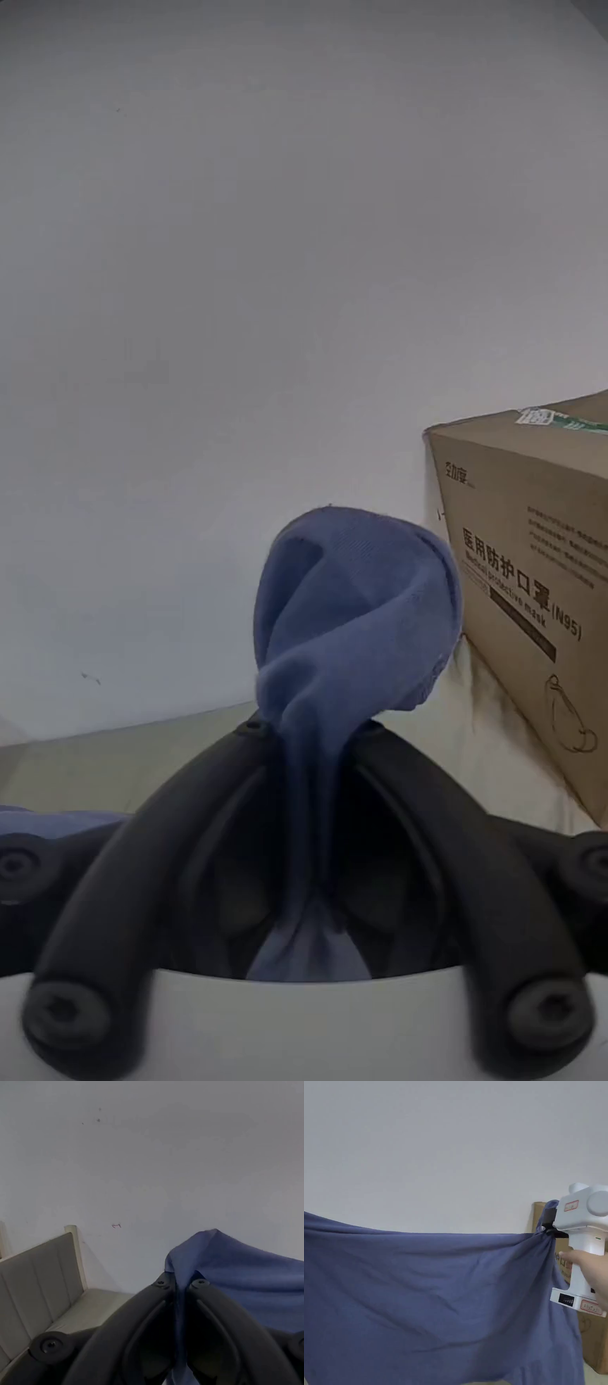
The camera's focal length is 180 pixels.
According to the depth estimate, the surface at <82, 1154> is 34.4 inches from the camera.
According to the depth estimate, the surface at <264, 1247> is 31.0 inches from the camera.
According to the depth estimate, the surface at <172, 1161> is 30.6 inches from the camera.
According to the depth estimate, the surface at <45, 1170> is 37.8 inches from the camera.
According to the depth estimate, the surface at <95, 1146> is 33.2 inches from the camera.
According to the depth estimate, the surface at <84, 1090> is 30.2 inches from the camera.
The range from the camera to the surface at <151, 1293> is 3.6 inches.
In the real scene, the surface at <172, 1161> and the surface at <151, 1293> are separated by 30.6 inches, point to point.
